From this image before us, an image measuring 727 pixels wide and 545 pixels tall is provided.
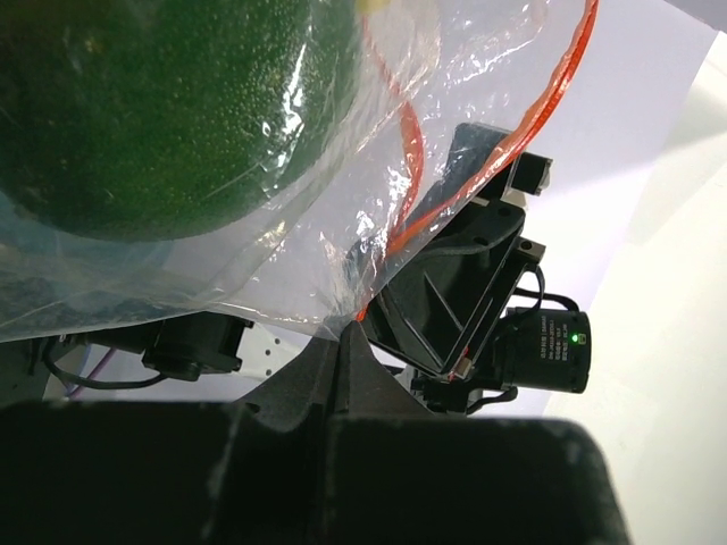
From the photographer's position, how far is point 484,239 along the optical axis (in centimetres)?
21.9

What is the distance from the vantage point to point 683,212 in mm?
723

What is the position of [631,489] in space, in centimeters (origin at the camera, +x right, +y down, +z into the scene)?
(50.0, 39.9, 81.7)

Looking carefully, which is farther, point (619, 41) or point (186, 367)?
point (619, 41)

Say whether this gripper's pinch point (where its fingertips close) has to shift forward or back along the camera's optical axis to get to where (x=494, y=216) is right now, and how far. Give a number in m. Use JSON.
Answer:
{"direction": "forward", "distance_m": 0.084}

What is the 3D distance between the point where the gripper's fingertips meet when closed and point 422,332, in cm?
7.1

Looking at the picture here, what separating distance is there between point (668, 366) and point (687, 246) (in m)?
0.211

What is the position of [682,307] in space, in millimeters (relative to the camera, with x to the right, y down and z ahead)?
(550, 55, 756)

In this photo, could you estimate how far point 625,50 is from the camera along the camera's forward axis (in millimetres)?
660

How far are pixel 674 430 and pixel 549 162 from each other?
2.576ft

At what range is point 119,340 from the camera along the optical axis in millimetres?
426

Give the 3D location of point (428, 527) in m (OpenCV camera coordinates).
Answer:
(0.004, 0.016, 0.029)

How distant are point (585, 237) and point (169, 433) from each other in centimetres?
79.0

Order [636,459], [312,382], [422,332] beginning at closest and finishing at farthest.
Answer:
[312,382]
[422,332]
[636,459]

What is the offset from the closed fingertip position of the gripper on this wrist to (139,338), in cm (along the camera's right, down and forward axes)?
(-20.8, 4.3, 27.5)

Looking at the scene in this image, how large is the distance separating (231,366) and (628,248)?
654 mm

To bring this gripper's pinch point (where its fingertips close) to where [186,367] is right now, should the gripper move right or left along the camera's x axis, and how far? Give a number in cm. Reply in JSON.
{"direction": "left", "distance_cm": 15.9}

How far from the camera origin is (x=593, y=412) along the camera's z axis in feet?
2.568

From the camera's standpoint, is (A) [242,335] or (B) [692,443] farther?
(B) [692,443]

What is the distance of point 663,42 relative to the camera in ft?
2.170

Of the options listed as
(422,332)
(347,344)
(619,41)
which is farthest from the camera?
(619,41)

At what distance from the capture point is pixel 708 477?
824mm

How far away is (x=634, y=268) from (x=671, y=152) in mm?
192

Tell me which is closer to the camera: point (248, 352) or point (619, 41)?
point (248, 352)

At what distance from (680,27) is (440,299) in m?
0.740

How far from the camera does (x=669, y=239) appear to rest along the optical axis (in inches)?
28.77

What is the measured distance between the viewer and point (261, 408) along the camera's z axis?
75 millimetres
